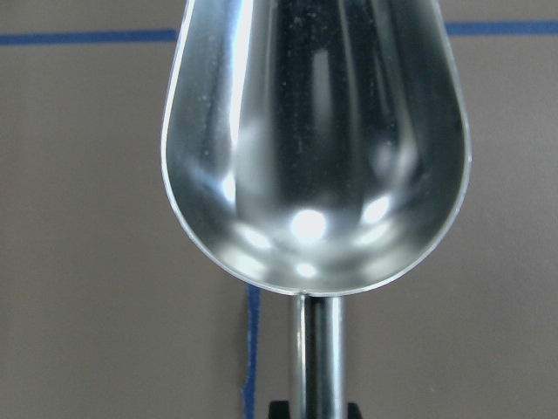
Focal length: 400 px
Q1. Compare pixel <385, 299> with pixel <411, 154>: which one is closer to the camera? Answer in a sentence.
A1. Between pixel <411, 154> and pixel <385, 299>, the nearer to the camera turns out to be pixel <411, 154>.

Q2. So how far is pixel <51, 104> from pixel <385, 299>? Measure in cm. Answer in a sentence.
A2. Pixel <385, 299> lies at a distance from pixel <51, 104> of about 29.8 cm.

Q3. If you measured straight from pixel <390, 335> to pixel <518, 57> with a ruler, what would you get? Measure in cm. Answer in a sentence.
A3. The direct distance between pixel <390, 335> and pixel <518, 57> works out to 21.0 cm.

